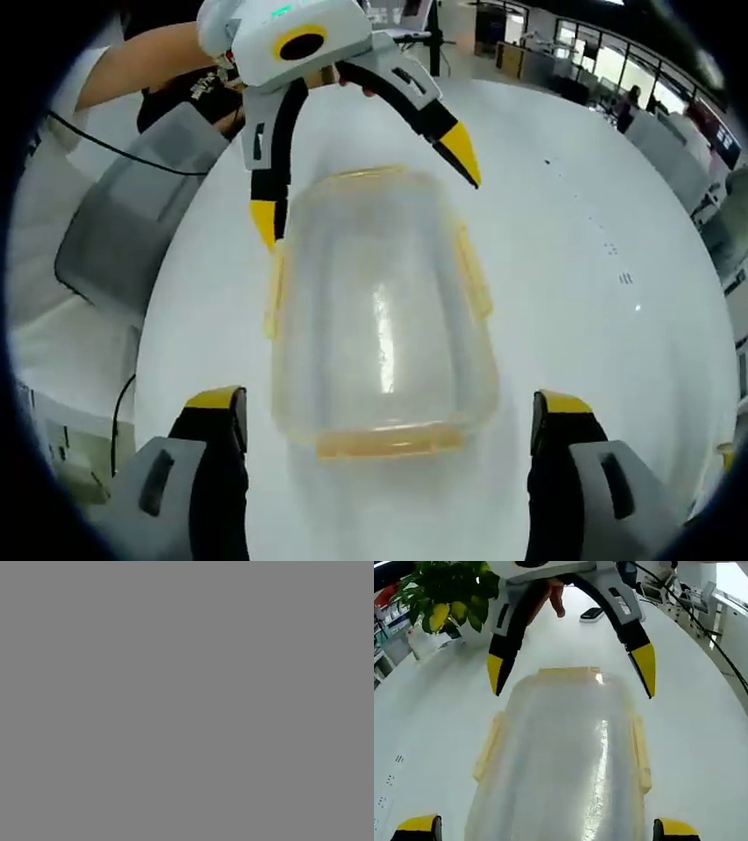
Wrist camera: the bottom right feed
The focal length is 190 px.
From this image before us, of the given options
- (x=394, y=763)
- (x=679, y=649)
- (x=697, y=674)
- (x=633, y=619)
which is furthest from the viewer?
(x=679, y=649)

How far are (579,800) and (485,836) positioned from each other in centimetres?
10.2

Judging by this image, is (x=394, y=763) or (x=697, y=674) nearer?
(x=394, y=763)

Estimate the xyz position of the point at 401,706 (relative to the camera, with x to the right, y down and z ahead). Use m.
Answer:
(-0.402, -0.010, 0.344)

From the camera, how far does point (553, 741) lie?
0.21 metres

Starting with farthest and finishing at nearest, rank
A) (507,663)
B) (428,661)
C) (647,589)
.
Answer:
(647,589), (428,661), (507,663)

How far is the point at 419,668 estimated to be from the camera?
498mm

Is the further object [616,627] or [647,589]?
[647,589]

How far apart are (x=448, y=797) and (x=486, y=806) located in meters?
0.06

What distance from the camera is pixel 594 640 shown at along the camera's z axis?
0.40 metres

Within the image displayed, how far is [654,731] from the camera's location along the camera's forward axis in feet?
0.67

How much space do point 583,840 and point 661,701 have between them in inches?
8.21

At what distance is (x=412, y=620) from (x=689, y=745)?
24.84 inches

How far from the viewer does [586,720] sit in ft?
0.75

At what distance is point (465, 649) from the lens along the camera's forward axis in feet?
1.61

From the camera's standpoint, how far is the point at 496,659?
0.571ft

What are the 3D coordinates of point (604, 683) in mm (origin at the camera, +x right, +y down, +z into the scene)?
(65, -29, 278)

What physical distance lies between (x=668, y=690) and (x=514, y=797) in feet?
0.86

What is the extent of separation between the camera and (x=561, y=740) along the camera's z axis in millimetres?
211

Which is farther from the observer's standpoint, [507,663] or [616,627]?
[507,663]

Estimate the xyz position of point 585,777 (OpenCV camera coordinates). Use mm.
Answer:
(26, 76, 175)

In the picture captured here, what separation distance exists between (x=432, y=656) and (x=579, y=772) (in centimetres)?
65.6

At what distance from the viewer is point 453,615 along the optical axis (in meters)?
0.31
